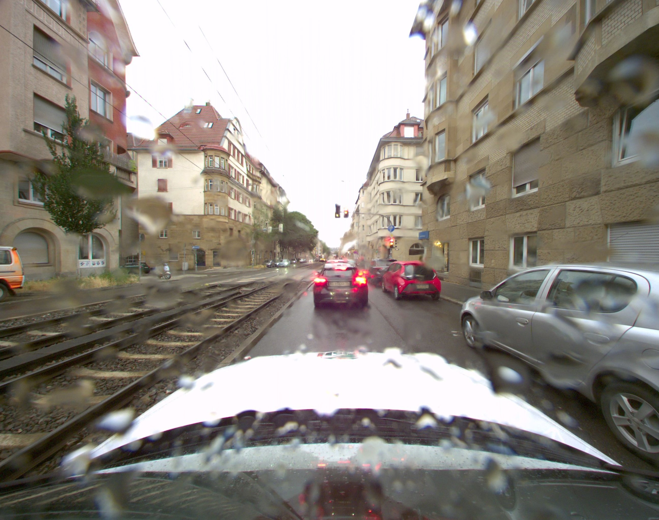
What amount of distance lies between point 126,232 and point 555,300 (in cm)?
4711

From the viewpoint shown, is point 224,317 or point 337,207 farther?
point 337,207

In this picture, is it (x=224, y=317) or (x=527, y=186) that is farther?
(x=527, y=186)

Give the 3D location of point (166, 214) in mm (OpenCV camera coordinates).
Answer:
(-23527, -6162, 34555)

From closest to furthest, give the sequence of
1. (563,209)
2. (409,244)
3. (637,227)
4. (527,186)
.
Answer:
(637,227)
(563,209)
(527,186)
(409,244)

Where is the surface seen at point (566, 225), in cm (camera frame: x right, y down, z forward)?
(683, -97, 724)

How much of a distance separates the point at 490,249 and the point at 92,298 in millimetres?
16378

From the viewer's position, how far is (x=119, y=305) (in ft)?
26.0

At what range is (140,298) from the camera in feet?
31.3

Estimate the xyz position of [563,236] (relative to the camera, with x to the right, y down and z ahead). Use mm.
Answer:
(6826, -653, 7339)

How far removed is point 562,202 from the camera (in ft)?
24.1

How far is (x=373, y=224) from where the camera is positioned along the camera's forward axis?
44797mm

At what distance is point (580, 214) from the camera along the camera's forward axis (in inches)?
269

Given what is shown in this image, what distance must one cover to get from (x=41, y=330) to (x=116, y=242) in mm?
16007

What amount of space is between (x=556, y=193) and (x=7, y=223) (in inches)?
920

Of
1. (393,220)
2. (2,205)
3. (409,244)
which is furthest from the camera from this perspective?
(393,220)

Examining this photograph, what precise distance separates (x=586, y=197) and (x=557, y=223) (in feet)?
3.43

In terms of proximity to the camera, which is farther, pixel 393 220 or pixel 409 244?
pixel 393 220

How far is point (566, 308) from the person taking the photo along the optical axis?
8.22 feet

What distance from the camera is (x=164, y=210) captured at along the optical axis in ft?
115

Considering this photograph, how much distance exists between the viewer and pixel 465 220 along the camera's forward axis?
1287 cm

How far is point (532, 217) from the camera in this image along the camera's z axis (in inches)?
333

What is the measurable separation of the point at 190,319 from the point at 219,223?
31.0 m
